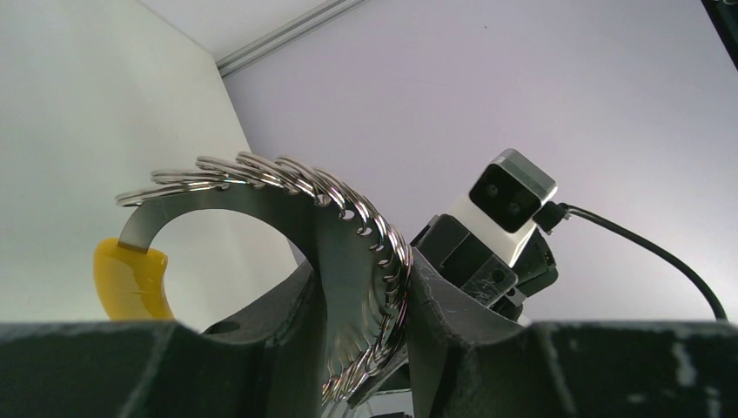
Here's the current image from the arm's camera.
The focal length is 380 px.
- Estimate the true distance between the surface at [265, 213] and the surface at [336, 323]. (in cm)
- Just about 4.8 cm.
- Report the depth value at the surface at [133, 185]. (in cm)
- About 42.5 cm from the camera.
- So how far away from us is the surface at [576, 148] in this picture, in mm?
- It's about 741 mm away.
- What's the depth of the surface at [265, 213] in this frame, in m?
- It's about 0.110 m away.
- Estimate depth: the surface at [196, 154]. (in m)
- Close to 0.584 m.
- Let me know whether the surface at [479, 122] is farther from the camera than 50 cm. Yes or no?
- Yes.
